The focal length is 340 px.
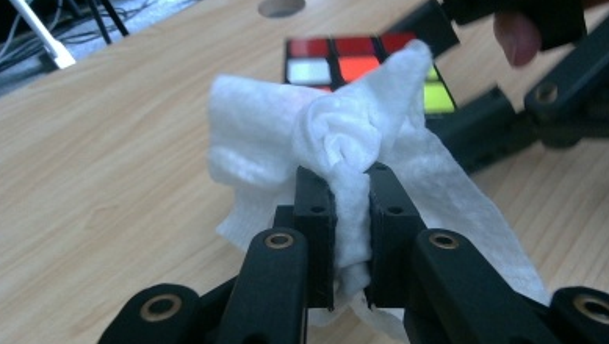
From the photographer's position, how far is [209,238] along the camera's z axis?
0.640ft

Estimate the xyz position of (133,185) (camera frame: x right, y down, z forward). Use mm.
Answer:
(-113, 9, 226)

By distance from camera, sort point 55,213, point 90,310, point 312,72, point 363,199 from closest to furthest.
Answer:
point 363,199
point 312,72
point 90,310
point 55,213

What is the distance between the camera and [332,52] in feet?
0.43

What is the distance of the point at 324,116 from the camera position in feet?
0.30

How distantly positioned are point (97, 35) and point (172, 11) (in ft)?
1.16

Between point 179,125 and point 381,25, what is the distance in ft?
0.65

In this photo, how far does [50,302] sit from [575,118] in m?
0.24

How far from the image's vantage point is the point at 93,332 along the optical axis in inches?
6.67

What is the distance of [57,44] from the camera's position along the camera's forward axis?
56.91 inches

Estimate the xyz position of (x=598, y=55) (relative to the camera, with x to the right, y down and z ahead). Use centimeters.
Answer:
(7.2, -2.9, 8.2)

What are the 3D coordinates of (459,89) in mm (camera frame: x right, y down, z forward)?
(114, -60, 248)

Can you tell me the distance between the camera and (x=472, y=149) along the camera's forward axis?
101 mm

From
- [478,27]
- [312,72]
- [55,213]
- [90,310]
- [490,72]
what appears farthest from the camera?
[478,27]

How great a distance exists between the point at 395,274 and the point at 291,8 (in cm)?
34.2

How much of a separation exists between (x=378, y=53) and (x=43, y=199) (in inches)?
9.17

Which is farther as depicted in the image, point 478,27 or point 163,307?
point 478,27

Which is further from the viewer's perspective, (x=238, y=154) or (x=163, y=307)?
(x=238, y=154)

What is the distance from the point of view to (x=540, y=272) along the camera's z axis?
16.3 centimetres

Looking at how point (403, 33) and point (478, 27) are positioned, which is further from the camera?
point (478, 27)

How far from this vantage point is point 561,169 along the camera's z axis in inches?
7.79

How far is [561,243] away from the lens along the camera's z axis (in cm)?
17.1

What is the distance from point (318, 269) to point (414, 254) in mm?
22
